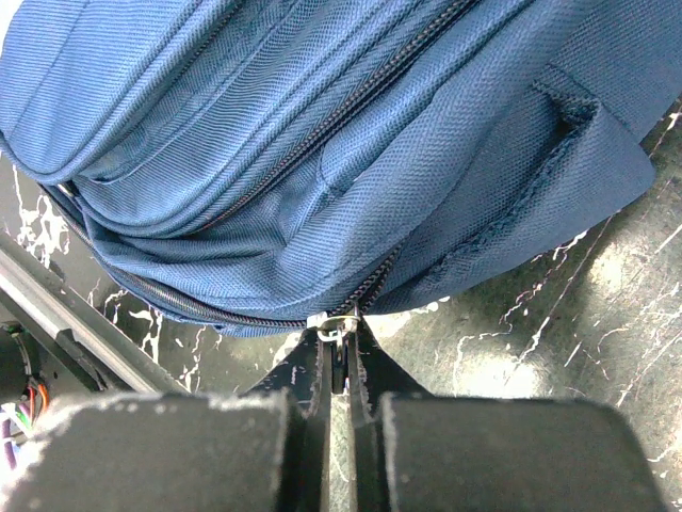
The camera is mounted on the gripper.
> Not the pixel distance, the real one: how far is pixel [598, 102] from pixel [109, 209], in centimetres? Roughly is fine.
15 centimetres
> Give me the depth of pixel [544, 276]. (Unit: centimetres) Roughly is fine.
17 centimetres
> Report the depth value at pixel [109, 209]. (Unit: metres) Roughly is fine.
0.15 metres
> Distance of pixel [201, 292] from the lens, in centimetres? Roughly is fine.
13 centimetres
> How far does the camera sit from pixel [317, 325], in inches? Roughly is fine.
4 inches
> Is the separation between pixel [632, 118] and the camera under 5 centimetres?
no
